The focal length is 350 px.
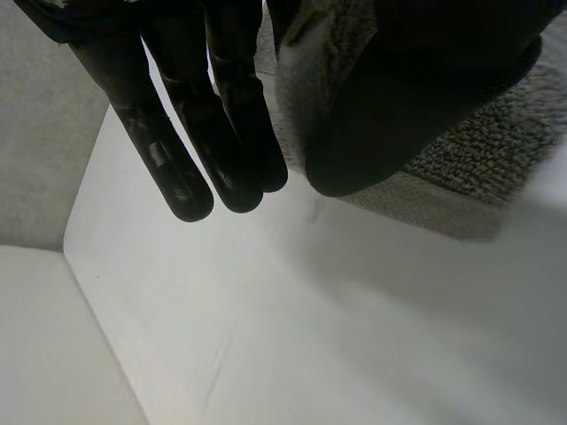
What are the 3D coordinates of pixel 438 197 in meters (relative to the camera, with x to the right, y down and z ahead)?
(0.082, -0.010, 0.184)

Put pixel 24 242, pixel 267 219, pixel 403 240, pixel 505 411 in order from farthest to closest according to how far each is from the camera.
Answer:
pixel 24 242
pixel 267 219
pixel 403 240
pixel 505 411

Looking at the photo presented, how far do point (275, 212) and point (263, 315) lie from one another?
7.8cm

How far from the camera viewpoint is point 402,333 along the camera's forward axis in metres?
0.18

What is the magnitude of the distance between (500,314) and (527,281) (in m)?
0.02

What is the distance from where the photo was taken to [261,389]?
0.795 feet

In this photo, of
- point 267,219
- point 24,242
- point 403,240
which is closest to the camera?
point 403,240

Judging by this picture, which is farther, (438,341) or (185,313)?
(185,313)

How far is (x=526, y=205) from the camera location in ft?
0.52

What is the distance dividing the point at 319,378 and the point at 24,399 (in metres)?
0.29

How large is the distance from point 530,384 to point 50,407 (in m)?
0.38

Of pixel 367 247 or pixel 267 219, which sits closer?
pixel 367 247

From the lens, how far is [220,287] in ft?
0.97

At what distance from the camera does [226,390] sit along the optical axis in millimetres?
266

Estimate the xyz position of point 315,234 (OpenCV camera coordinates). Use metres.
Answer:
(0.021, 0.013, 0.237)

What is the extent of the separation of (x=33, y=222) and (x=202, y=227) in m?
0.48

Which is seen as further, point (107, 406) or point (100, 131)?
point (100, 131)

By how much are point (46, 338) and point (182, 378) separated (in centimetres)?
20.8

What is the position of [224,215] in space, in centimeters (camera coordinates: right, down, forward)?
(-5.4, 0.0, 31.3)

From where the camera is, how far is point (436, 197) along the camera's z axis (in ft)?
0.61

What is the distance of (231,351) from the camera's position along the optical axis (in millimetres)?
270

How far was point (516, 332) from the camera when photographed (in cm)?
15.0

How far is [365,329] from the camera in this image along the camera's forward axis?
0.20 meters
